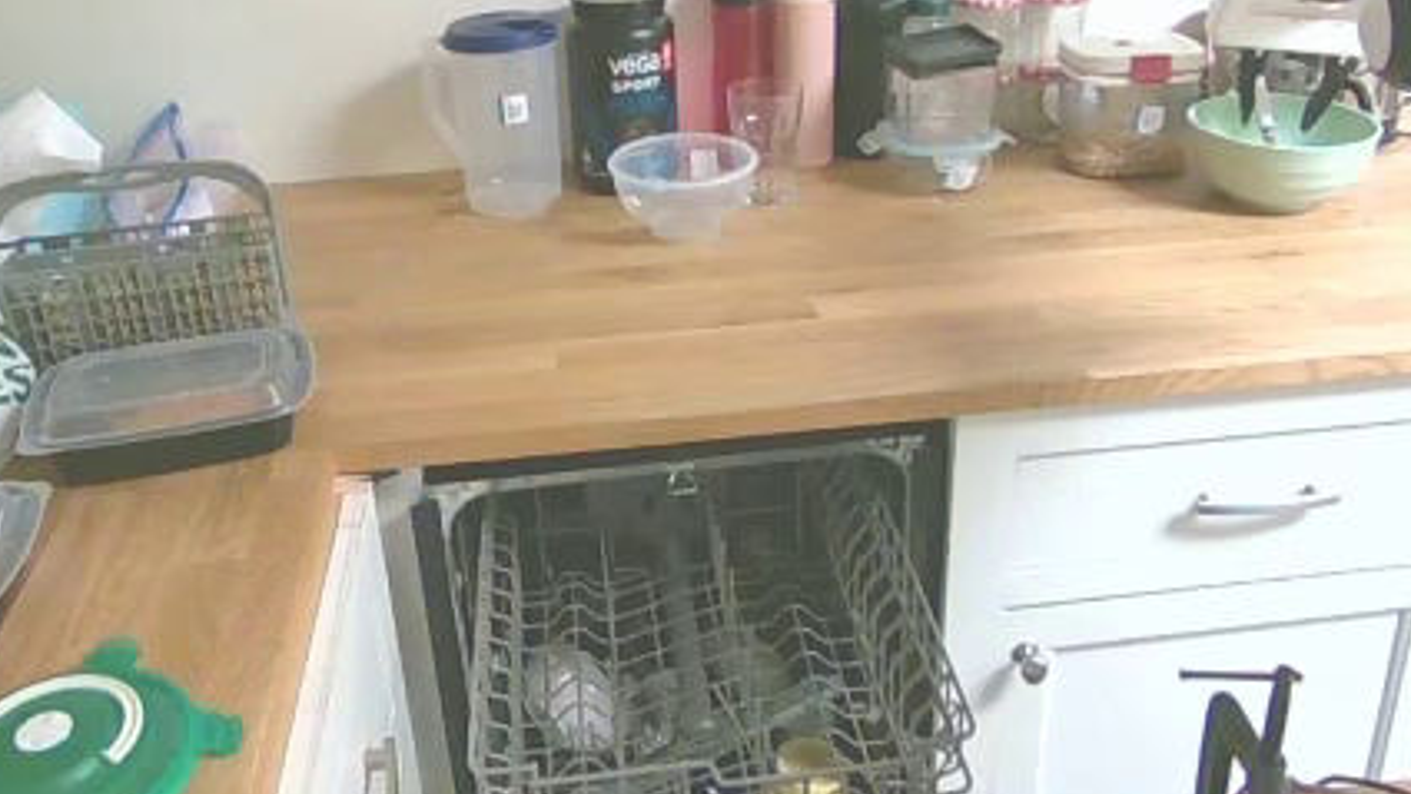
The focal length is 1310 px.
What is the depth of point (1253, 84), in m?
1.412
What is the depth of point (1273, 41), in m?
1.375
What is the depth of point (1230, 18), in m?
1.369
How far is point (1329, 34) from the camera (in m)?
1.361
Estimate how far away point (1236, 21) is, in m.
1.370
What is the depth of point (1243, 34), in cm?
137.7
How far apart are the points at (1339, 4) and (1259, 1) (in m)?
0.077
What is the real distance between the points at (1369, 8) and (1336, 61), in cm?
6.5
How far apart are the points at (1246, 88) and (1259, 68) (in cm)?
2.6
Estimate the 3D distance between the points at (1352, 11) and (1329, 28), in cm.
2.6
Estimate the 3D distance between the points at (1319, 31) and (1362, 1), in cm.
4.8
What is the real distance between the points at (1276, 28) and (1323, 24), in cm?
4.4
